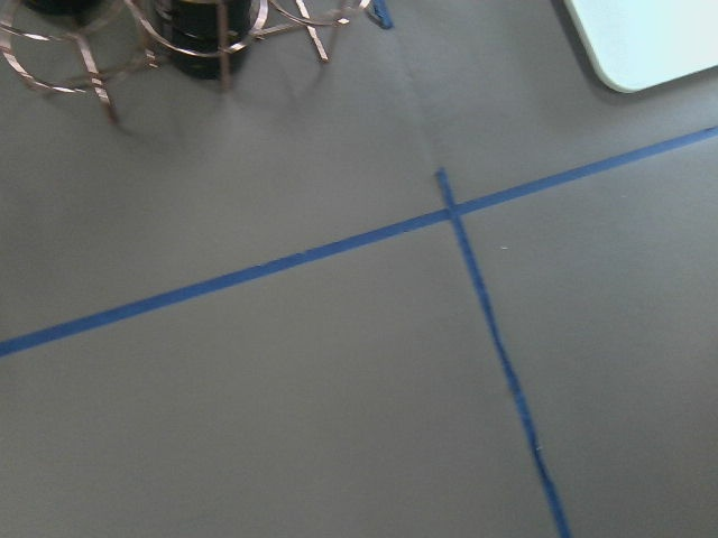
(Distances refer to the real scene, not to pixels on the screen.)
The Euclidean distance from the spot at pixel (511,378) to the spot at pixel (240,254) measures 24.2 cm.
The spot at pixel (374,220) has a depth from the camera of 43.1 cm.
The camera sees the spot at pixel (511,378) at a depth of 43.4 cm.
The estimated distance from the spot at pixel (182,397) to the spot at pixel (116,110) is 22.3 cm.
The camera is separated from the spot at pixel (116,110) by 39.8 cm.
Taking depth into account, the spot at pixel (374,220) and the spot at pixel (482,154) are 12.0 cm apart.
From the lens, the spot at pixel (182,397) is about 37.4 cm away.
